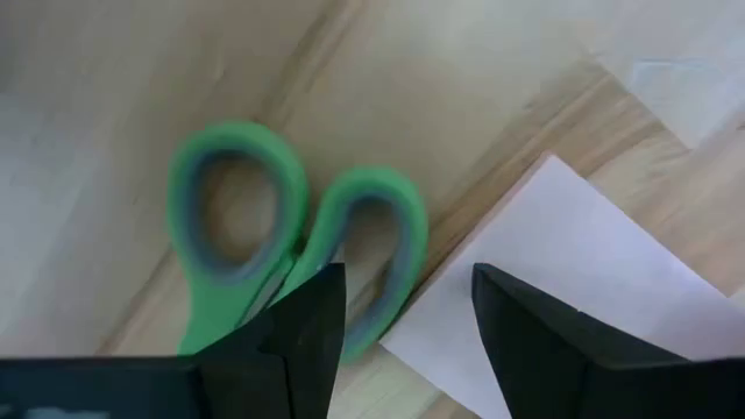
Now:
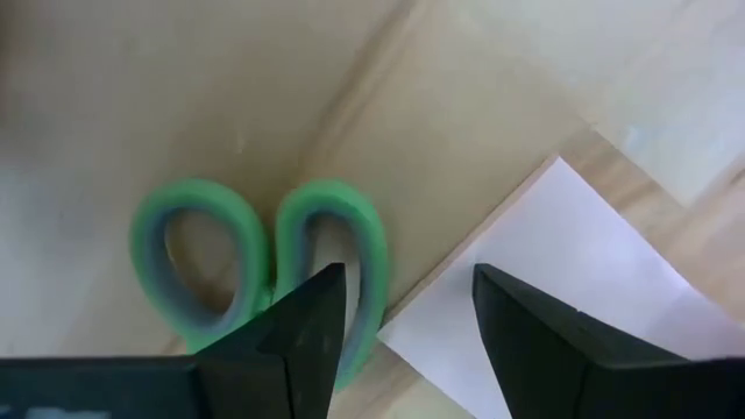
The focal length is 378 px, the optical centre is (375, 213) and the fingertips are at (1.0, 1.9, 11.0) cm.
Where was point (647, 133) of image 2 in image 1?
[654, 66]
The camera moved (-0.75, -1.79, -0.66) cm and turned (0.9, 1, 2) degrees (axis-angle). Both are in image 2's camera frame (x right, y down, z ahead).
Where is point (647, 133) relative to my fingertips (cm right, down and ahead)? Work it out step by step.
Match in image 1: (654, 66)
Lens distortion: small
Without the rotation = (654, 66) rotated by (-0.9, -1, -2) degrees = (637, 65)
Disparity in y = 65 − 133 = -68 px
Pixels from centre = 65 − 213 = -148 px
Depth = (focal length × move down − pixels from centre × move ahead) / disparity = (378 × (-1.79) − (-148) × (-0.66)) / (-68) = (-676.62 − 97.68) / (-68) = -774.3 / (-68) = 11.4 cm
Right of the camera = (x − centre x) × depth / focal length = (647 − 375) × 11.4 / 378 = 8.2 cm
Down from the camera = (y − centre y) × depth / focal length = (133 − 213) × 11.4 / 378 = -2.4 cm
Offset = (right, down, depth) − fingertips = (8.2, -2.4, 11.4) − (1.0, 1.9, 11.0) = (7.2, -4.3, 0.4) cm
If I closed now, would that point be between the fingertips? no
